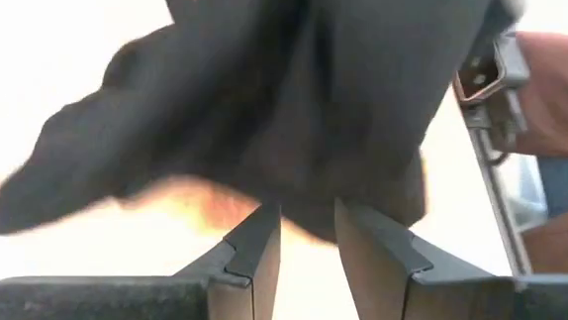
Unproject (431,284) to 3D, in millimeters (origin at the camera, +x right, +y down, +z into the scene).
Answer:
(24, 20, 53)

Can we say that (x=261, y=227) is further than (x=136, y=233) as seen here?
No

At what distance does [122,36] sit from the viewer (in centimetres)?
27.0

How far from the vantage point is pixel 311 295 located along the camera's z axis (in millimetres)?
224

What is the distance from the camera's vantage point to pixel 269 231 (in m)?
0.08

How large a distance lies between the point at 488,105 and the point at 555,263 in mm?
487

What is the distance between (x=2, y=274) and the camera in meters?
0.19

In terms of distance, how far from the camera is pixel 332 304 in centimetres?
22.4

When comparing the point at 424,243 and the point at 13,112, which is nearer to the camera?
the point at 424,243

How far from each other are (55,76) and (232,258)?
10.28 inches

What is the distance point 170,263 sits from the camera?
0.21 m

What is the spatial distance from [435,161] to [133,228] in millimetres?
252

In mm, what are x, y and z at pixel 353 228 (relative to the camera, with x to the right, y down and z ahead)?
(18, 18, 85)

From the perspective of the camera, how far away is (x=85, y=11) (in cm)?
27.2

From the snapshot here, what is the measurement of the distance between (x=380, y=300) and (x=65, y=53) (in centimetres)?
29.4

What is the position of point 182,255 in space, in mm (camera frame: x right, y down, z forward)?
(-69, 64, 217)

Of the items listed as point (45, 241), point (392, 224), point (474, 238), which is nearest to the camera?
point (392, 224)

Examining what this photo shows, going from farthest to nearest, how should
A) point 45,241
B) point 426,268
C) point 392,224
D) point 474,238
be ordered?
point 474,238 > point 45,241 > point 392,224 > point 426,268

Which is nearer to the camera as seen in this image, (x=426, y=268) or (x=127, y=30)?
(x=426, y=268)

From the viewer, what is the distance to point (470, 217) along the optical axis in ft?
0.89

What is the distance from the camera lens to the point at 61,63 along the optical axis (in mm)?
250

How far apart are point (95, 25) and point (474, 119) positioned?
35.2cm

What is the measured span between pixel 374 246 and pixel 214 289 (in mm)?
48
